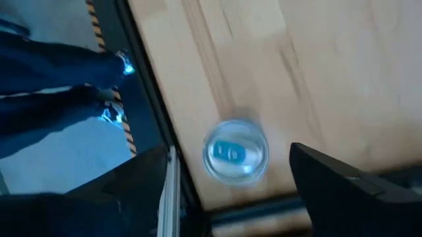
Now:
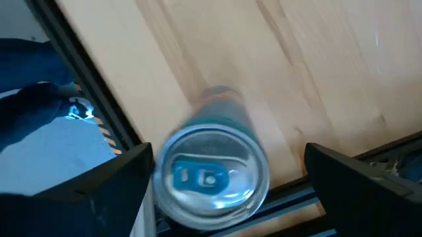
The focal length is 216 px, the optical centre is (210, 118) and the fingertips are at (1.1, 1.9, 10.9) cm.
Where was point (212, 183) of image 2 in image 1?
[235, 157]
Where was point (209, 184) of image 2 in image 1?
[233, 157]
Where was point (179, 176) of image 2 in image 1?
[216, 149]
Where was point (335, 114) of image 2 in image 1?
[331, 142]
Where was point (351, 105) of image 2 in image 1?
[345, 137]
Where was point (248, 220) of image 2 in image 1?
[251, 217]
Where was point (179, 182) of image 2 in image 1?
[216, 153]
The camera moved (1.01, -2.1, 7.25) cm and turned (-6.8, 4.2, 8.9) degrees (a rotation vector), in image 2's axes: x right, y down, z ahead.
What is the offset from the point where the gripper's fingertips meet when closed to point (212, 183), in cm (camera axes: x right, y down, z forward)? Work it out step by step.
In image 1: (235, 157)
Lens distortion: small
Without the rotation = (235, 157) rotated by (6.8, -4.2, -8.9) degrees = (223, 128)
Parallax in y = 128 - 183 = -55 px
Pixels from centre = 128 - 118 = 10 px
Depth = (focal length × move down - pixels from centre × move ahead) / parallax = (216 × (-2.1) - 10 × 7.25) / (-55) = (-453.6 - 72.5) / (-55) = -526.1 / (-55) = 9.6 cm
Right of the camera = (x - centre x) × depth / focal length = (212 - 210) × 9.6 / 216 = 0.1 cm
Down from the camera = (y - centre y) × depth / focal length = (183 - 118) × 9.6 / 216 = 2.9 cm
Offset = (right, down, depth) - fingertips = (0.1, 2.9, 9.6) - (1.1, 1.9, 10.9) = (-1.0, 1.0, -1.3) cm
Would the fingertips close on that exact spot? yes
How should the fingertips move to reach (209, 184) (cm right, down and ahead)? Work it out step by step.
In image 1: (233, 157)
Lens distortion: small
Without the rotation = (233, 157) rotated by (6.8, -4.2, -8.9) degrees = (221, 128)
Parallax in y = 128 - 184 = -56 px
Pixels from centre = 128 - 118 = 10 px
Depth = (focal length × move down - pixels from centre × move ahead) / parallax = (216 × (-2.1) - 10 × 7.25) / (-56) = (-453.6 - 72.5) / (-56) = -526.1 / (-56) = 9.4 cm
Right of the camera = (x - centre x) × depth / focal length = (209 - 210) × 9.4 / 216 = 0.0 cm
Down from the camera = (y - centre y) × depth / focal length = (184 - 118) × 9.4 / 216 = 2.9 cm
Offset = (right, down, depth) - fingertips = (0.0, 2.9, 9.4) - (1.1, 1.9, 10.9) = (-1.1, 1.0, -1.5) cm
Would the fingertips close on that exact spot? yes
